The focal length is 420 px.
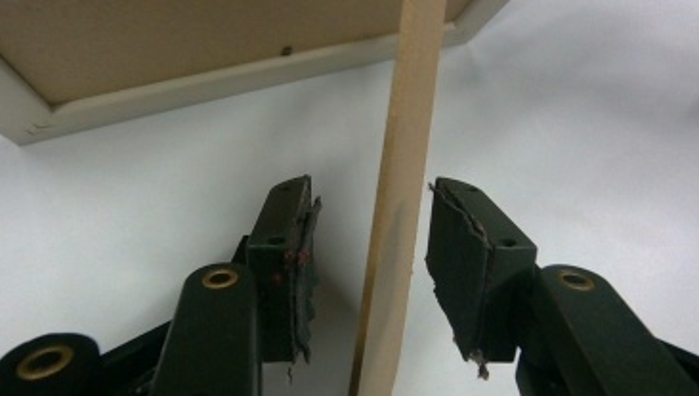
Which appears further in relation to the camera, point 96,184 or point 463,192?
point 96,184

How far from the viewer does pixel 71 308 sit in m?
0.15

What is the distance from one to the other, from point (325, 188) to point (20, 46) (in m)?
0.12

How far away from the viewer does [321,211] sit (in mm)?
186

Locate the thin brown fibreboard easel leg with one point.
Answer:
[402, 207]

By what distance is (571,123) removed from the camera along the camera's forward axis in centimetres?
23.7

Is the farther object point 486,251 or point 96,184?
point 96,184

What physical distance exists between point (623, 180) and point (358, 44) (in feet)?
0.51

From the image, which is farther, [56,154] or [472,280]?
[56,154]

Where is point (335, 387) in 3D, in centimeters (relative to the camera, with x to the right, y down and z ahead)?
(-0.5, 6.9, 15.0)

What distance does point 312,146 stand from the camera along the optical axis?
20.5 cm

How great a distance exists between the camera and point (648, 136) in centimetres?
23.9

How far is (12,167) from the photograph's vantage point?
17.9cm

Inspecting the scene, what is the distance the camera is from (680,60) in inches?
11.07

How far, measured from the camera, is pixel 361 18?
203 mm

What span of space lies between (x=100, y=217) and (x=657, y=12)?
1.267 feet

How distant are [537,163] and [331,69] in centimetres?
12.0

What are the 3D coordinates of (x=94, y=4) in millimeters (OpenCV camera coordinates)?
(-84, -64, 133)
